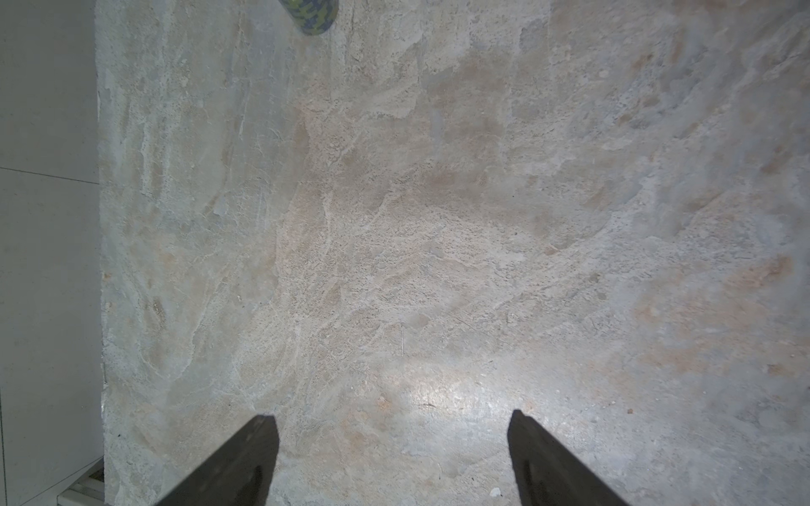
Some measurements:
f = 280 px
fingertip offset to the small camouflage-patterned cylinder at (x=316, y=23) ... left by 6.0 centimetres, then up by 14.2 centimetres, then forward by 20.2 centimetres
